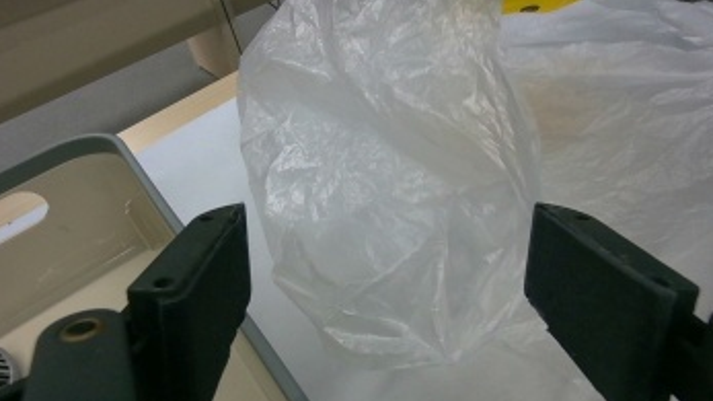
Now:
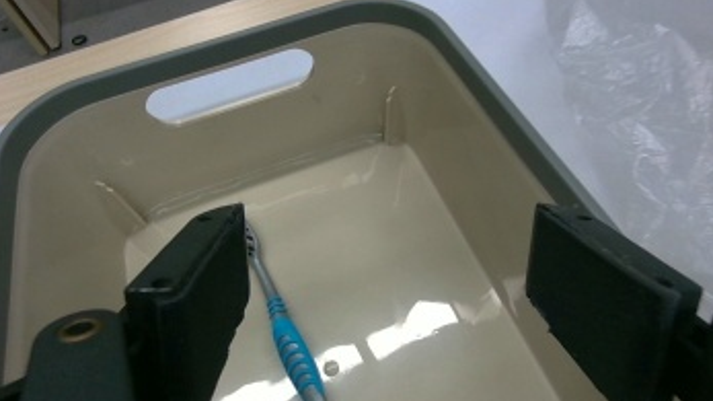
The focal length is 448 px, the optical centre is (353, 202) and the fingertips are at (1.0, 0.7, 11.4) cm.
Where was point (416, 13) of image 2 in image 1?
[103, 139]
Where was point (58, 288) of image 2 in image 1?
out of view
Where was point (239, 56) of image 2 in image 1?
out of view
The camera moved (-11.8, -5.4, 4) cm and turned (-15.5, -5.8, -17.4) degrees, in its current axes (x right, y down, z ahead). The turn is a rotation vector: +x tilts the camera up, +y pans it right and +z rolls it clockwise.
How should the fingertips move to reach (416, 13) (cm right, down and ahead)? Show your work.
In image 1: (103, 139)
Lens distortion: small
With the camera's turn undone = (103, 139) rotated by (15.5, 5.8, 17.4) degrees = (188, -56)
Shift in x = 188 − 416 = -228 px
Pixels from centre = 188 − 353 = -165 px
Depth = (focal length × move right − pixels from centre × move ahead) ÷ shift = (448 × (-11.8) − (-165) × 4) ÷ (-228) = (-5286.4 − (-660)) ÷ (-228) = -4626.4 ÷ (-228) = 20.3 cm
Right of the camera = (x − centre x) × depth ÷ focal length = (416 − 353) × 20.3 ÷ 448 = 2.9 cm
Down from the camera = (y − centre y) × depth ÷ focal length = (13 − 202) × 20.3 ÷ 448 = -8.6 cm
Offset = (right, down, depth) − fingertips = (2.9, -8.6, 20.3) − (1.0, 0.7, 11.4) = (1.9, -9.3, 8.9) cm
Between the fingers? no
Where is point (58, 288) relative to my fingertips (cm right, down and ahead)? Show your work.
In image 1: out of view, so can't triangulate
Estimated depth ≈ 18.3 cm
Right of the camera ≈ -12.2 cm
Down from the camera ≈ 3.6 cm
Offset = (right, down, depth) − fingertips = (-12.2, 3.6, 18.3) − (1.0, 0.7, 11.4) = (-13.2, 2.9, 6.9) cm
Between the fingers? no
